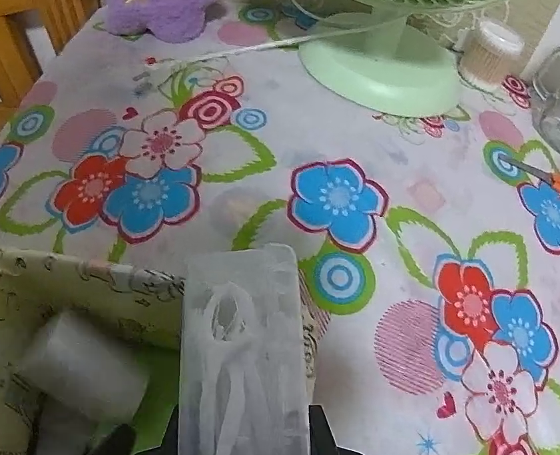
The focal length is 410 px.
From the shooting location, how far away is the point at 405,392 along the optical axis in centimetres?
23.6

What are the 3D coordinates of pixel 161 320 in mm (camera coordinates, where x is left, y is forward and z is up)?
(54, 178, -42)

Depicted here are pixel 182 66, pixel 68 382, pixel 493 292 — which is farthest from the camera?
pixel 182 66

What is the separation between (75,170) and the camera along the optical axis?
30.8cm

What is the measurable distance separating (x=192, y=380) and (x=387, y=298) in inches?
7.66

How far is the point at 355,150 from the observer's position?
0.339m

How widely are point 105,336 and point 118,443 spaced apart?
0.078 m

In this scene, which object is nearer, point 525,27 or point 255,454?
point 255,454

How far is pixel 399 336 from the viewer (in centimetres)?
25.6

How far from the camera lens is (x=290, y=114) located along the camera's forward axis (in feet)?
1.167

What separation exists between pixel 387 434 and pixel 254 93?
0.992ft

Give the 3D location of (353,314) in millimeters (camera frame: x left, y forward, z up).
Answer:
(-48, 261, -56)

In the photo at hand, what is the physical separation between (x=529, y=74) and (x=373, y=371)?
1.530 ft

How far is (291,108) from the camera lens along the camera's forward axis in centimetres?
36.1

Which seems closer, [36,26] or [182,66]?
[182,66]

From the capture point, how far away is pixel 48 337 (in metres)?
0.161

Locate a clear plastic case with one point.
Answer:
(244, 386)

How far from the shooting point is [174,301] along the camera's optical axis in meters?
0.163
